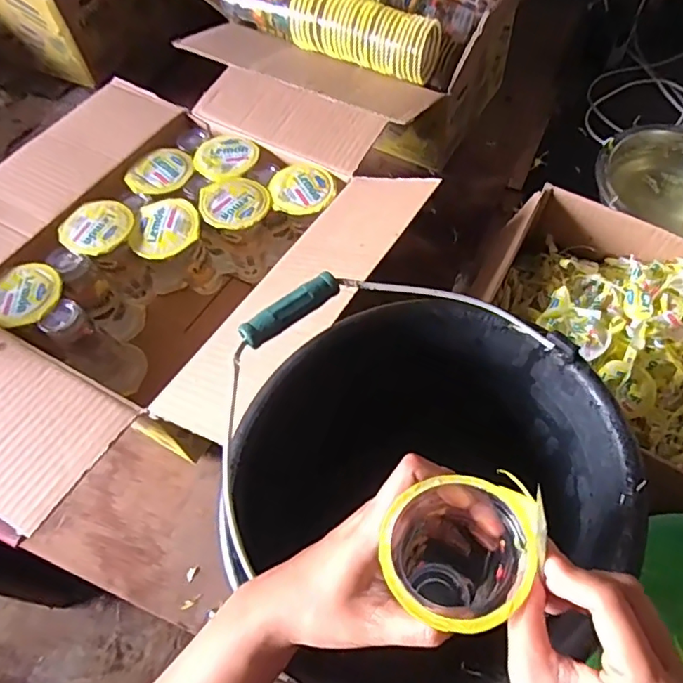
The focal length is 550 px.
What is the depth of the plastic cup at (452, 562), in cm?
31.6
